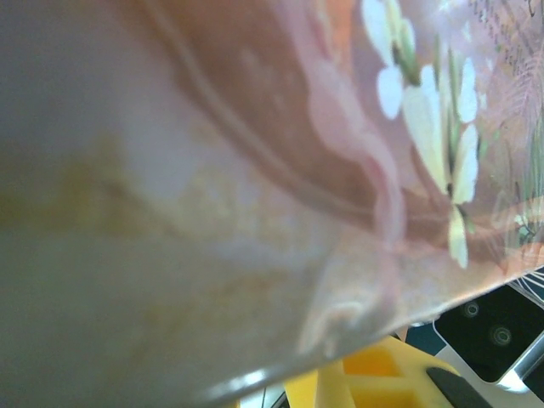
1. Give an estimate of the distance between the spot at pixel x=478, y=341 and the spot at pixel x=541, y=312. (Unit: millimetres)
Estimated: 30 mm.
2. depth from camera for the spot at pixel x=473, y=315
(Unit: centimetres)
Looks like 16.6 cm.
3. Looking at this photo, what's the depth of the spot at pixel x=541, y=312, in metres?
Its depth is about 0.151 m.
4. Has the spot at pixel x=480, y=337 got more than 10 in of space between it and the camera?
no
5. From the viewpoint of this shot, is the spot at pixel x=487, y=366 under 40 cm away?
yes
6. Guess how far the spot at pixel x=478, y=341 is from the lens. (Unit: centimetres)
16.1 cm, roughly.
